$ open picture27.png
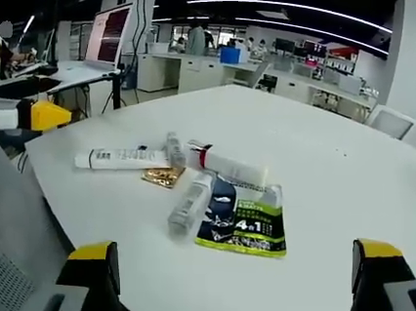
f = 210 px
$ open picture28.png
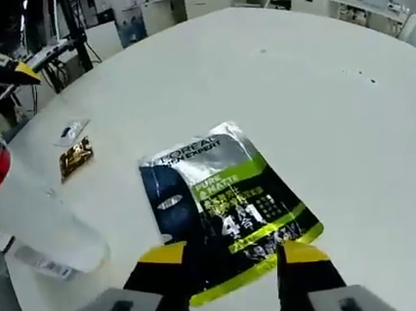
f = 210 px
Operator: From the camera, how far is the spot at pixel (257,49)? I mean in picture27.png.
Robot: Close to 4.620 m.
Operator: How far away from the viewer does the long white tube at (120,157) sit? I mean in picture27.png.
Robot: It's 0.356 m away.
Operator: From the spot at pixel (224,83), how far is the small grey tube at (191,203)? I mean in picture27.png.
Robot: Around 2.669 m.
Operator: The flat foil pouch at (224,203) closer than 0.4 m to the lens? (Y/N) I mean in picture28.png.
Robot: Y
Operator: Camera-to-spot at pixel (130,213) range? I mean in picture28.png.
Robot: Its depth is about 0.183 m.
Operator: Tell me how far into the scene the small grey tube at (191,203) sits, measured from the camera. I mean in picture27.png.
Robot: Maybe 0.266 m.
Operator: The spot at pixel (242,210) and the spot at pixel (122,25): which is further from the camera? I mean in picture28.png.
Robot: The spot at pixel (122,25), it's more distant.
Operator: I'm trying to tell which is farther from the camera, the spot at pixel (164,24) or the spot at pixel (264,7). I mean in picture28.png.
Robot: Probably the spot at pixel (164,24).
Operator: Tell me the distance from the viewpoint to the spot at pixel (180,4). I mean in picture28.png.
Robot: Roughly 2.813 m from the viewpoint.
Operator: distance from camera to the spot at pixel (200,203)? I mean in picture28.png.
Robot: I'd say 0.175 m.
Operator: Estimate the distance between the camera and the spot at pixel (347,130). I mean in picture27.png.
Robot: Roughly 0.719 m.
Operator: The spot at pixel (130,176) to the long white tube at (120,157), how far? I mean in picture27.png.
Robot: approx 0.039 m
